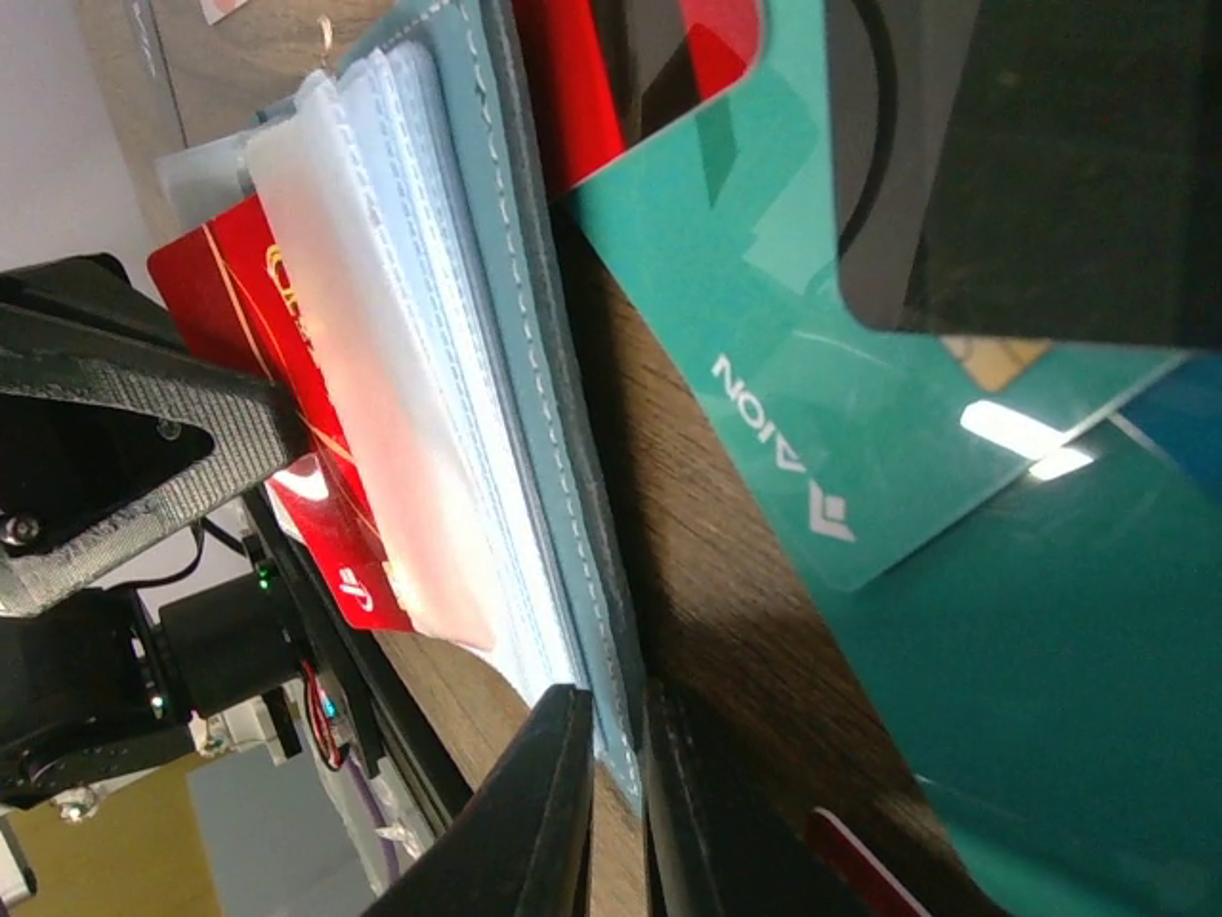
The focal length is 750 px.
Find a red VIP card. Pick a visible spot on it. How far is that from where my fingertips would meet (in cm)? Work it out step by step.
Where the fingertips would meet: pixel (619, 727), depth ≈ 9.5 cm
Red VIP card: pixel (222, 281), depth ≈ 13.4 cm
Forward = object depth − fingertip depth = 13.4 − 9.5 = 3.9 cm
Right of the fingertips ≈ -7.1 cm
Down from the fingertips ≈ -6.6 cm
Total distance = √(forward² + right² + down²) = √(3.9² + (-7.1)² + (-6.6)²) = 10.4 cm
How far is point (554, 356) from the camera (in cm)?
7.8
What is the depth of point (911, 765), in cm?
6.3
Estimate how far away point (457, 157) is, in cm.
7.5
